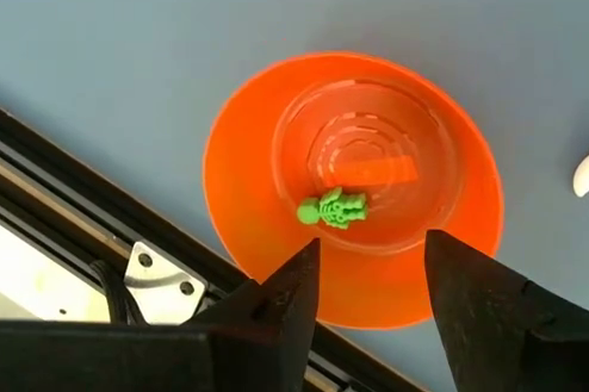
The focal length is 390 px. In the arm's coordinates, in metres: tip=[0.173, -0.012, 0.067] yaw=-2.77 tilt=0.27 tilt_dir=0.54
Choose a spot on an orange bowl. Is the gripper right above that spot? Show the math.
Orange bowl: pixel (354, 185)
Spot straight below the gripper: (395, 161)
Gap right in the picture ≈ -0.019 m
Gap up in the picture ≈ -0.015 m
Picture right, in the arm's axes = (cos(yaw), sin(yaw)) = (cos(-2.77), sin(-2.77)) = (-0.932, -0.363)
Picture up, in the arm's axes = (-sin(yaw), cos(yaw)) = (0.363, -0.932)
Move = gap right × picture right + gap up × picture up = -0.019 × (-0.932, -0.363) + (-0.015) × (0.363, -0.932) = (0.012, 0.021) m
New position = tip + move = (0.173, -0.012) + (0.012, 0.021) = (0.185, 0.009) m
Distance to move = √(0.012² + 0.021²) = 0.024 m
Lined up (within 0.02 m)? 0.024 ≥ 0.02, so no
